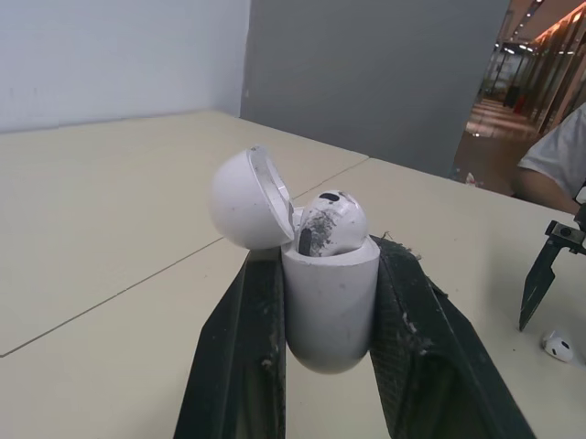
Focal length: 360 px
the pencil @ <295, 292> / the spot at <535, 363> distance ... No pencil in view
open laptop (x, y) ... Not in the image
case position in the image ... <330, 293>
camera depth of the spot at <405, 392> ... 6.1 cm
